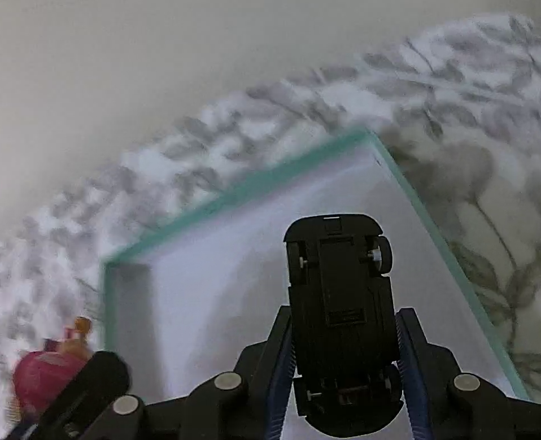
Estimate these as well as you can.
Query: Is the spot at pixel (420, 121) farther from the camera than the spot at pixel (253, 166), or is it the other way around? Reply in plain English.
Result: That's the spot at pixel (253, 166).
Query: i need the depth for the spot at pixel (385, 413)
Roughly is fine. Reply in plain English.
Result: 0.09 m, roughly.
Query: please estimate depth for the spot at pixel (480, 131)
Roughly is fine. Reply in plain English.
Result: About 0.22 m from the camera.
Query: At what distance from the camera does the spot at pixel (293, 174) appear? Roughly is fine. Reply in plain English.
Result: Around 0.24 m.
